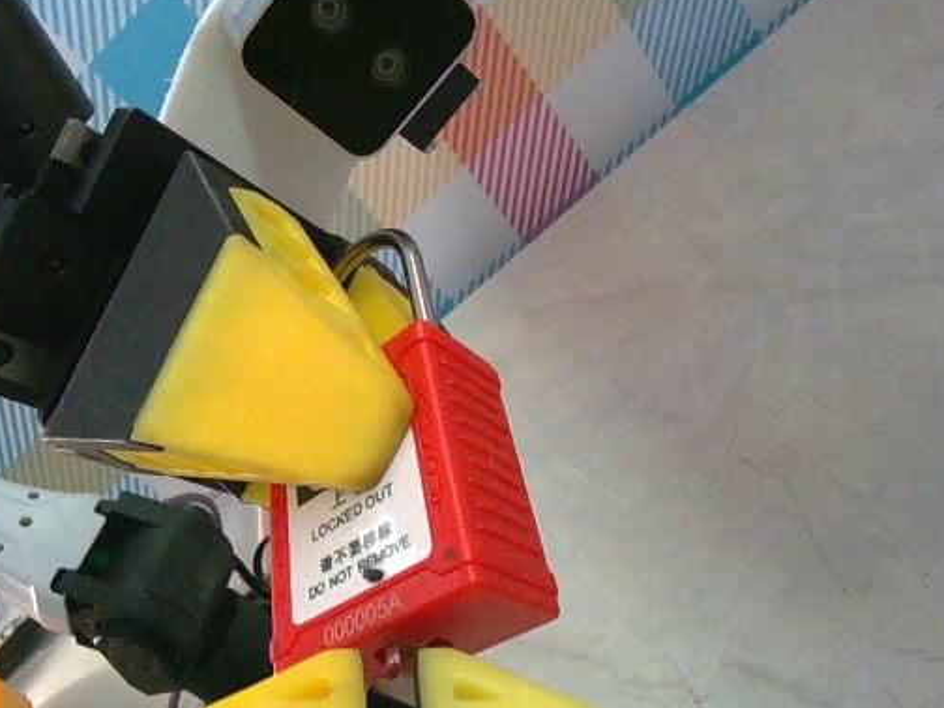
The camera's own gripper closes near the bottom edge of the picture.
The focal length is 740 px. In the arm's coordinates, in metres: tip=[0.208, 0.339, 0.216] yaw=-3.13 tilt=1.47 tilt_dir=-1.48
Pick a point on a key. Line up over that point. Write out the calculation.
Key: at (390, 660)
Where the gripper would land: below the image
Gap right in the image ≈ -0.001 m
Gap up in the image ≈ 0.005 m
Image right, in the arm's axes = (cos(yaw), sin(yaw)) = (cos(-3.13), sin(-3.13)) = (-1.000, -0.012)
Image up, in the arm's axes = (-sin(yaw), cos(yaw)) = (0.012, -1.000)
Move = gap right × image right + gap up × image up = -0.001 × (-1.000, -0.012) + 0.005 × (0.012, -1.000) = (0.001, -0.005) m
Target = tip + move = (0.208, 0.339) + (0.001, -0.005) = (0.209, 0.334) m
Distance to move = √(0.001² + (-0.005)²) = 0.005 m
Lined up before the move (within 0.02 m)? 0.005 < 0.02, so yes
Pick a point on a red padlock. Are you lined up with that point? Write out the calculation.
Red padlock: at (427, 502)
Where the gripper would land: below the image
Gap right in the image ≈ 0.014 m
Gap up in the image ≈ 0.016 m
Image right, in the arm's axes = (cos(yaw), sin(yaw)) = (cos(-3.13), sin(-3.13)) = (-1.000, -0.012)
Image up, in the arm's axes = (-sin(yaw), cos(yaw)) = (0.012, -1.000)
Move = gap right × image right + gap up × image up = 0.014 × (-1.000, -0.012) + 0.016 × (0.012, -1.000) = (-0.014, -0.016) m
Target = tip + move = (0.208, 0.339) + (-0.014, -0.016) = (0.194, 0.323) m
Distance to move = √((-0.014)² + (-0.016)²) = 0.021 m
Lined up (within 0.02 m)? 0.021 ≥ 0.02, so no
